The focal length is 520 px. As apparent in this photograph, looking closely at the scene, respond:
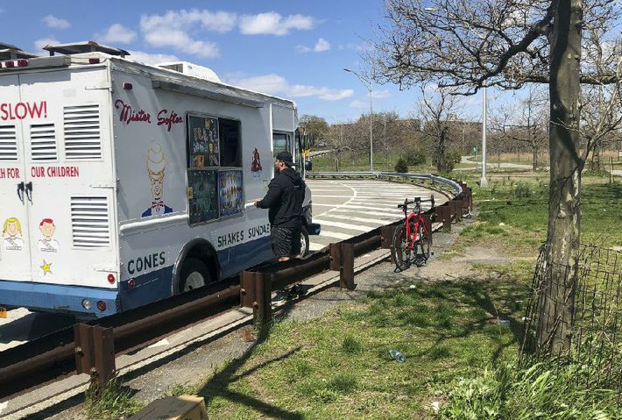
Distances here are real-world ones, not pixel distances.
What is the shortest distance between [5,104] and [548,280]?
587 centimetres

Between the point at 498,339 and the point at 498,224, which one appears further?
the point at 498,224

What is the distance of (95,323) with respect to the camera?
4714 mm

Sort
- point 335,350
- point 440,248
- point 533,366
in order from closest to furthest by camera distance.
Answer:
point 533,366 < point 335,350 < point 440,248

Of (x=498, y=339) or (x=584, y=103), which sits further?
(x=498, y=339)

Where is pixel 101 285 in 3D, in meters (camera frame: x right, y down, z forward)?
(-2.27, 0.81, 5.61)

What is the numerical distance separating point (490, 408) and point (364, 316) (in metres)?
3.04

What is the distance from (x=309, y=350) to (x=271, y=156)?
4570 millimetres

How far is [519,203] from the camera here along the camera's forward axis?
20.3m

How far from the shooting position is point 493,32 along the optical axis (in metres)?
6.62

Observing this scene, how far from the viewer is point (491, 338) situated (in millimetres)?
5766

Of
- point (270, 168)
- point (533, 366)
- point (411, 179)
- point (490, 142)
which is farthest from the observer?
point (490, 142)

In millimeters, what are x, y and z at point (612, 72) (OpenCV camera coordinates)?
(3133, -1427, 5532)

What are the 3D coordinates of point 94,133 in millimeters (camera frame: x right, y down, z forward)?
(-2284, -802, 5496)

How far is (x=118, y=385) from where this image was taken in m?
4.40

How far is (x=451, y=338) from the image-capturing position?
5.79m

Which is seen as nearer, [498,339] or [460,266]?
[498,339]

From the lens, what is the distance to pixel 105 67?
212 inches

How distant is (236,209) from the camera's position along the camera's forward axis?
804cm

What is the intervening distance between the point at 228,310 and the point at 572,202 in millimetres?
3805

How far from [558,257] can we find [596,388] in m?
1.10

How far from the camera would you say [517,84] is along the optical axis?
7961mm

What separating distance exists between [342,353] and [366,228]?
35.7 ft
